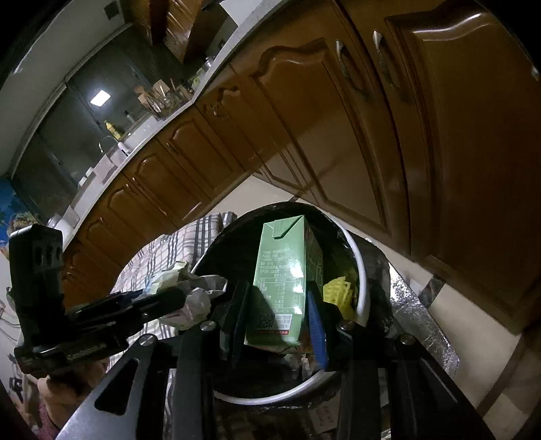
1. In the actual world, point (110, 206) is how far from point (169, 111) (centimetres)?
92.3 cm
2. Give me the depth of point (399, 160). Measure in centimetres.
33.0 cm
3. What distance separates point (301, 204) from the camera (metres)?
0.203 m
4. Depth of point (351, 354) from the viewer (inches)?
2.4 in
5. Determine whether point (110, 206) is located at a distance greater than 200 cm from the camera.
no
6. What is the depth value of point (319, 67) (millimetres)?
290 mm
